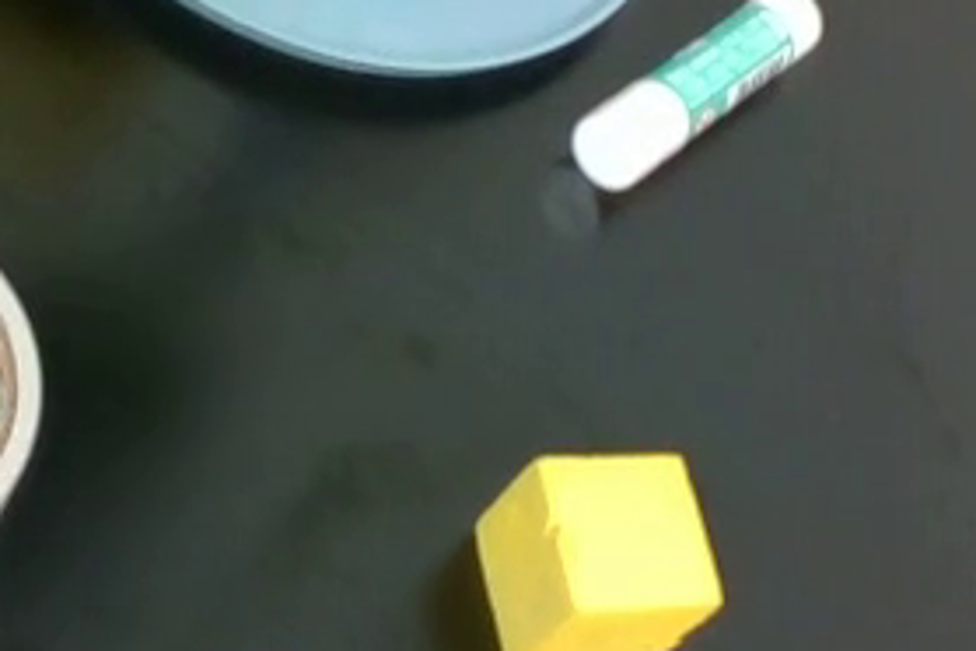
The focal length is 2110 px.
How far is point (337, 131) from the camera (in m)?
0.533
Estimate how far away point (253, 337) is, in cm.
49.6
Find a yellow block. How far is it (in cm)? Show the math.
Pixel: (592, 547)
Endpoints: (486, 587), (703, 533)
Apparent size = √((703 - 486)² + (587 - 533)²) = 224 px
True size ≈ 5.0 cm
Distance = focal length × true size / apparent size = 2110 × 5.0 / 224 = 47.1 cm
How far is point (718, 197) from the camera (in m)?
0.570
